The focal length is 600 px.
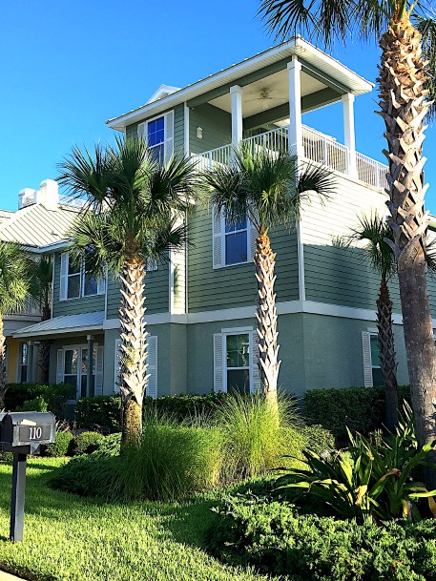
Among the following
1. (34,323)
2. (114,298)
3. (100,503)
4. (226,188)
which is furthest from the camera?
(34,323)

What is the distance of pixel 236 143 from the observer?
16434 mm

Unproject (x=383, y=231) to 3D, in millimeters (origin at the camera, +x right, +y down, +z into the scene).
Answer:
(4221, -1517, 15372)

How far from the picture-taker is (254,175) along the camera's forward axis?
41.1 feet

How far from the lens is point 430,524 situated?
17.2ft

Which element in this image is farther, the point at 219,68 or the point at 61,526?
the point at 219,68

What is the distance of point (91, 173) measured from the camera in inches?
436

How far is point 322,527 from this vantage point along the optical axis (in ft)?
17.9

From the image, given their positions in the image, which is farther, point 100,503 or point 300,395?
point 300,395

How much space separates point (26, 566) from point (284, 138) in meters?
14.6

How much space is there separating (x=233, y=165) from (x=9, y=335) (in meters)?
15.2

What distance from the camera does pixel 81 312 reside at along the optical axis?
76.9 ft

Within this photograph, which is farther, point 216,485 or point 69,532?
point 216,485

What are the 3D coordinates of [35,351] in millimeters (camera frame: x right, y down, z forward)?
(-7785, 2596, 26041)

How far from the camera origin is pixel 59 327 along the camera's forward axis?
21.7 m

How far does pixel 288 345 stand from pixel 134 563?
9.98m

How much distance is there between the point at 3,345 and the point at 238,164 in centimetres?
1194

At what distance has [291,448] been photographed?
33.0 ft

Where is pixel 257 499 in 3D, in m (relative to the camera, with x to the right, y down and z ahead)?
(0.42, 2.23, 6.56)

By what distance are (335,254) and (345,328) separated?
80.4 inches

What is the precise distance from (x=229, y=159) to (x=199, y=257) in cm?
300

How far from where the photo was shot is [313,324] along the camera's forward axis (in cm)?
1519

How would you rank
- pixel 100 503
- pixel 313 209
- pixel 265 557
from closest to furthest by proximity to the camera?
pixel 265 557, pixel 100 503, pixel 313 209
